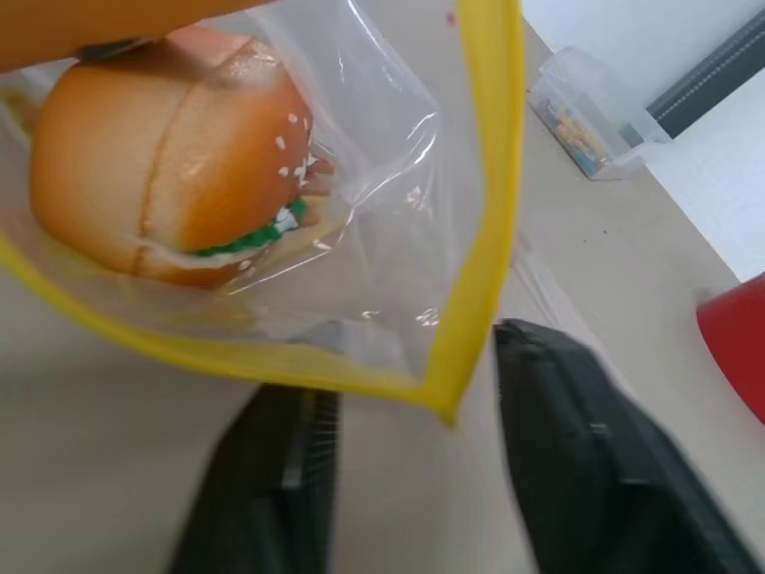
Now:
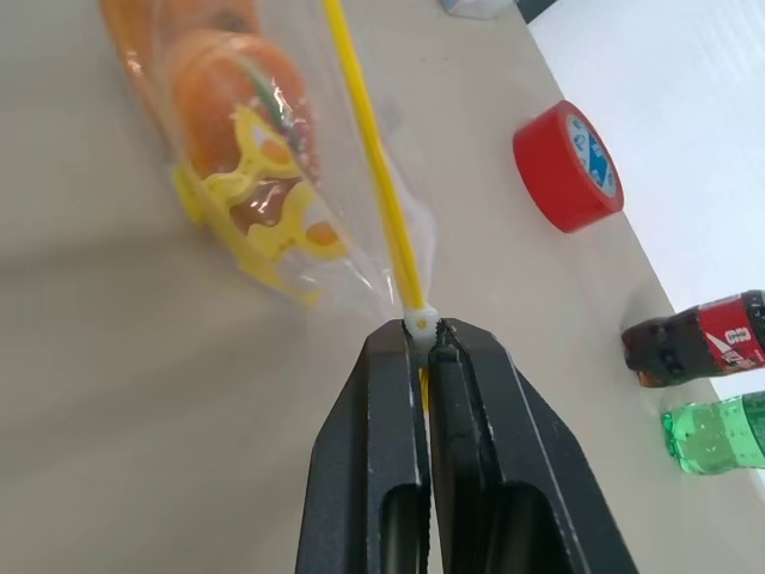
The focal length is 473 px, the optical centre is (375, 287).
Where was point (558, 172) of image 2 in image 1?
out of view
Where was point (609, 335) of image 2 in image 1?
out of view
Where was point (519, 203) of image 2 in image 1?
[739, 420]
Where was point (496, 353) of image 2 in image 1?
on the gripper
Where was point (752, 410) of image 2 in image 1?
out of view
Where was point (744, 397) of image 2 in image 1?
out of view
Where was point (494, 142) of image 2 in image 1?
[680, 332]
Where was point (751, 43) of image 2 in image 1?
out of view
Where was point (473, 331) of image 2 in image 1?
on the gripper
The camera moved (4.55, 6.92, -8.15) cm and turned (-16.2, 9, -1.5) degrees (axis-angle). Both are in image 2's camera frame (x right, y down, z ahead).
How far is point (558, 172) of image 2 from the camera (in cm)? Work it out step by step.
Match in image 1: out of view, so can't triangulate
Depth: about 40.9 cm
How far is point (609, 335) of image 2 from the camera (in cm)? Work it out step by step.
Match in image 1: out of view, so can't triangulate
Depth: about 42.0 cm
